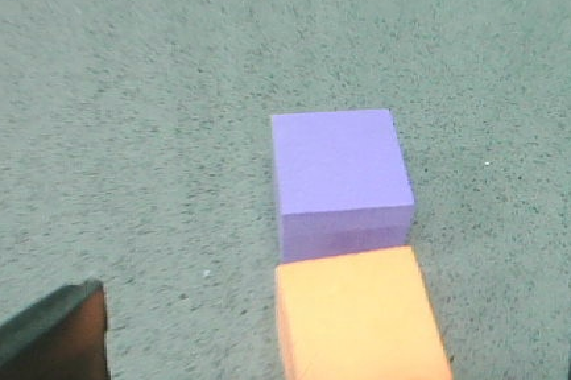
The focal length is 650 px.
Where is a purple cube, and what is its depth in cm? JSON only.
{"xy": [339, 180], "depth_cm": 29.5}
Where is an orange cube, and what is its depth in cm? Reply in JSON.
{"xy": [360, 348], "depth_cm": 24.5}
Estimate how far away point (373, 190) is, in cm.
29.2
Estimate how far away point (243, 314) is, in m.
0.316
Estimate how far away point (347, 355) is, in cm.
24.3
